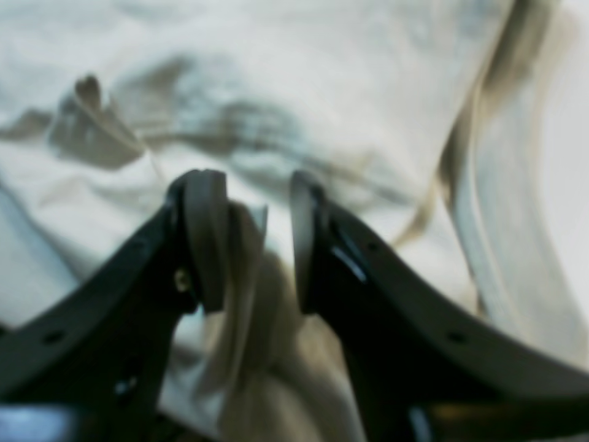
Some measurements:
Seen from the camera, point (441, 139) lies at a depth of 140 mm.
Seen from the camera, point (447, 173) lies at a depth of 142 mm.
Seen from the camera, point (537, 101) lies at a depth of 153 mm.
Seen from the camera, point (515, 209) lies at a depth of 134 mm.
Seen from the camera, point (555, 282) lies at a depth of 130 mm.
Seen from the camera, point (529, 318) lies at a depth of 124 mm.
